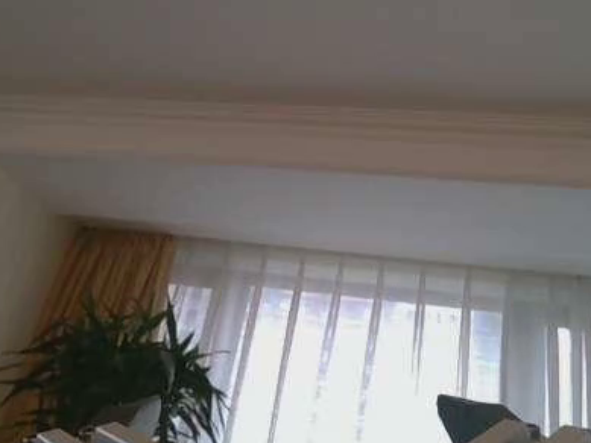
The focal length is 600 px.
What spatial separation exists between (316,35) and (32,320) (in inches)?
71.11

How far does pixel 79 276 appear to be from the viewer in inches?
110.86

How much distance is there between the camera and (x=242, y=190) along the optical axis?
231.4 cm

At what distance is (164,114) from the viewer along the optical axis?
7.334ft

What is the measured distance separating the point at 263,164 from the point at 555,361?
4.935 feet

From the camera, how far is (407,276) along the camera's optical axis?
9.159 ft

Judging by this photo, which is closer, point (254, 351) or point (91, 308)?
point (91, 308)

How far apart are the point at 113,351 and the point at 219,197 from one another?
2.595ft

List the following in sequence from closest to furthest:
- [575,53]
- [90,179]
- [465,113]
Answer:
[575,53]
[465,113]
[90,179]

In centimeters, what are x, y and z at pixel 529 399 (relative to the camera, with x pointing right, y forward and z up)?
(96.6, 246.3, -74.1)

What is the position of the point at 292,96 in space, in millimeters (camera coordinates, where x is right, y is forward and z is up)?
(-15, 2134, 434)

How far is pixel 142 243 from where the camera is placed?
2884mm

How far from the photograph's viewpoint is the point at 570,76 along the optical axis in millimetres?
1860

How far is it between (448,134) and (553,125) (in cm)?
33.0

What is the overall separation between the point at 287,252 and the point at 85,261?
3.226 feet

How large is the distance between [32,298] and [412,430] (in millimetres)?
1772

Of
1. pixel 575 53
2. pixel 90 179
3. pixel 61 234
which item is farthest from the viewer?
pixel 61 234

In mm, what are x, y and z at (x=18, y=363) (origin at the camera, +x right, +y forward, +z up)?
(-1227, 2552, -628)

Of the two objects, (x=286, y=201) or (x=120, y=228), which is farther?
(x=120, y=228)

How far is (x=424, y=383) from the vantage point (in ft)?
8.337

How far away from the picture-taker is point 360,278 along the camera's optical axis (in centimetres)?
281.5

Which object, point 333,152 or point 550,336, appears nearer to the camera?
point 333,152

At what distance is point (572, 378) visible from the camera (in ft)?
8.183
